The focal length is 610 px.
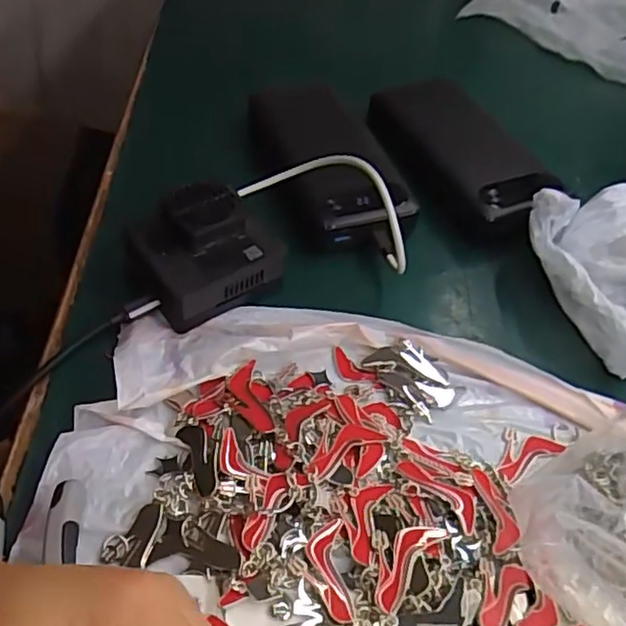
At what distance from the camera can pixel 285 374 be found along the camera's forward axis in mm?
343

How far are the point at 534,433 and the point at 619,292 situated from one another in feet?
0.338

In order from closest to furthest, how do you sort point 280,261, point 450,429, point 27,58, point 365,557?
1. point 365,557
2. point 450,429
3. point 280,261
4. point 27,58

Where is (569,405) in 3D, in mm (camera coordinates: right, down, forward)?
(136, 53, 351)

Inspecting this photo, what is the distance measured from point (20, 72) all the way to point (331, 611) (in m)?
1.068

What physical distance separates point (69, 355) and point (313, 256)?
162mm

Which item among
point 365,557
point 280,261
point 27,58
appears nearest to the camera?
point 365,557

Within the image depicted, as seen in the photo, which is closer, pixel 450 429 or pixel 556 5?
pixel 450 429

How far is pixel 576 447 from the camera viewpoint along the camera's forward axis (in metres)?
0.327

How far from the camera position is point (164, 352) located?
1.101 feet

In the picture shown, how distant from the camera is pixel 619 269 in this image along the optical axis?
0.385 m

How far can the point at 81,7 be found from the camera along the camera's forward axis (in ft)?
3.130

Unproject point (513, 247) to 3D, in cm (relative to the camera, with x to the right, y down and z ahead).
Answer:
(12.3, -3.8, 41.9)

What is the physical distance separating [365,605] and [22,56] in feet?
3.493

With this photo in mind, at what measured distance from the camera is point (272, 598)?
25.5 cm

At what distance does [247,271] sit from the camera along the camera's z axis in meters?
0.359

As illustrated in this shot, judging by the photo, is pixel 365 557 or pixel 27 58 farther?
pixel 27 58

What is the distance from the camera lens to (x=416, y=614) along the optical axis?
258mm

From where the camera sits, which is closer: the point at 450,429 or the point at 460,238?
the point at 450,429

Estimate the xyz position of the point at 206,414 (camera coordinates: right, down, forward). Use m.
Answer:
(-0.057, 0.054, 0.315)

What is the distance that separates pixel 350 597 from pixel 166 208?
235 mm

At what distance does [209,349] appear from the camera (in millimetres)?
334

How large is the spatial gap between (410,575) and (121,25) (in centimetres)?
95.5
